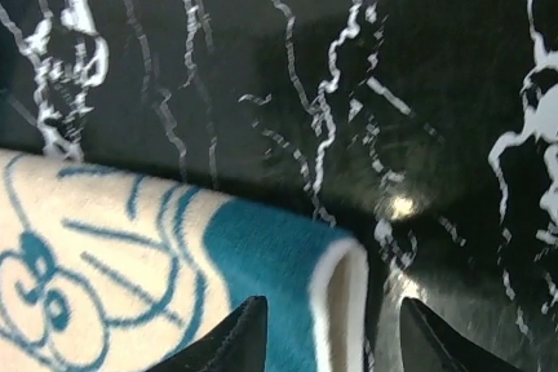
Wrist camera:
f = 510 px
1. how far ahead of the gripper tips is the towel at x=70, y=274 along its axis
(Unit: mm) Answer in a sentence.
For the fingertips to be even with the towel at x=70, y=274, the arm must advance 65 mm.
2. What lateral offset separates the towel at x=70, y=274 from the gripper's fingertips? (Unit: mm) Answer in a sentence.
The off-center distance of the towel at x=70, y=274 from the gripper centerline is 128 mm to the left.
